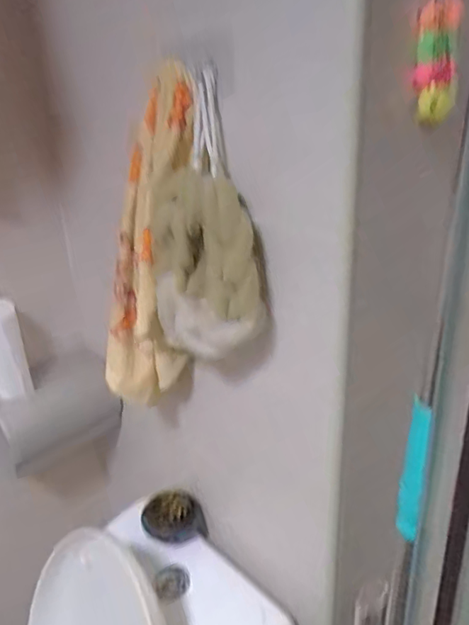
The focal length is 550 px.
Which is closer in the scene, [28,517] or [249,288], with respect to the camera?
[249,288]

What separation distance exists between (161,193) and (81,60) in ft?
0.511

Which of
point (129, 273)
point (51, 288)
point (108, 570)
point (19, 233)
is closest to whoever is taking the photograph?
point (129, 273)

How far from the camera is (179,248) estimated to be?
0.612m

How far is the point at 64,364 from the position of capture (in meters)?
1.018

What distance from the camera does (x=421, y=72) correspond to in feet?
1.641

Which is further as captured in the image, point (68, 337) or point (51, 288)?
point (51, 288)

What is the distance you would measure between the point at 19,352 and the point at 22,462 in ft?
0.752

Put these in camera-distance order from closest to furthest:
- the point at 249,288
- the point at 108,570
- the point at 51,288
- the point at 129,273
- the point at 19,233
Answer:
the point at 249,288 < the point at 129,273 < the point at 108,570 < the point at 19,233 < the point at 51,288

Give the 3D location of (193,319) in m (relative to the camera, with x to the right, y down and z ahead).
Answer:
(-0.046, 0.008, 0.613)

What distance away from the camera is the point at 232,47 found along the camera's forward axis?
1.766ft

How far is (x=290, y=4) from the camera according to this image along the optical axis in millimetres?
538

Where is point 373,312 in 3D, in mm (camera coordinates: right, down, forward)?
(154, 0, 603)

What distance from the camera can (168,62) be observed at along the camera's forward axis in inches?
22.80

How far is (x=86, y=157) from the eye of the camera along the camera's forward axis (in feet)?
2.669

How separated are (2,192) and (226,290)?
47.3 cm

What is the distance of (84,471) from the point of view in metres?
1.019

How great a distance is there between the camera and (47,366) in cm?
100.3

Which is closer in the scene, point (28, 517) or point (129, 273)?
point (129, 273)

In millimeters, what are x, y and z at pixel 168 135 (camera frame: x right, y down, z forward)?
(-72, -195, 595)

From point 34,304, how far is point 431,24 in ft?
3.045

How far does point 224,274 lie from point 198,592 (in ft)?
1.646

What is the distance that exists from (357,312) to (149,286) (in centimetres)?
24.9
